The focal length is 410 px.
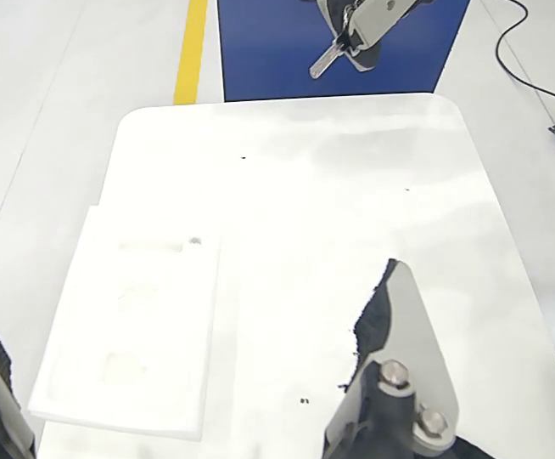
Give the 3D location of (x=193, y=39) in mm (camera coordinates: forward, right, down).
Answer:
(1916, -393, -907)

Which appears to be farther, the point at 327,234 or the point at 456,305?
the point at 327,234

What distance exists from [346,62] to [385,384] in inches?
31.49

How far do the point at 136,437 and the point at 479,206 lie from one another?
0.563 metres

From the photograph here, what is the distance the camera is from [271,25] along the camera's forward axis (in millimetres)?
736

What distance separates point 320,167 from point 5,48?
2109 mm

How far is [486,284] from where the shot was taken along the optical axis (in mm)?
582

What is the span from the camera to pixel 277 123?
2.446ft

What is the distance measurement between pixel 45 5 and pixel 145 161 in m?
2.163

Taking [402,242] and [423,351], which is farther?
[402,242]

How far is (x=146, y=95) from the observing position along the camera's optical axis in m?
1.694

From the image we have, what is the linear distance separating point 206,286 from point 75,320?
17.5 cm

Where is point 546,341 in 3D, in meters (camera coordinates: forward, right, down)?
(0.540, 0.311, 0.131)

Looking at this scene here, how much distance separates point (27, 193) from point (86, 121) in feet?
1.357

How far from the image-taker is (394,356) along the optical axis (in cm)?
9.8

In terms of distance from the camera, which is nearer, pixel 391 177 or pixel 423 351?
pixel 423 351

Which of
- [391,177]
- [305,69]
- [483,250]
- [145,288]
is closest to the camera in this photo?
[145,288]

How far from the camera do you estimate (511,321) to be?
552 mm

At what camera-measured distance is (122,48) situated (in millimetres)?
1883

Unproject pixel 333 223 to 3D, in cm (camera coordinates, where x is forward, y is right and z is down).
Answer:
(62.8, 7.8, -0.9)

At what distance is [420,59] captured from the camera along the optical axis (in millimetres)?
809

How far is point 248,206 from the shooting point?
2.100ft

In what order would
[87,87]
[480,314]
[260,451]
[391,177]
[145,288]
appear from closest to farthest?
[260,451] → [145,288] → [480,314] → [391,177] → [87,87]
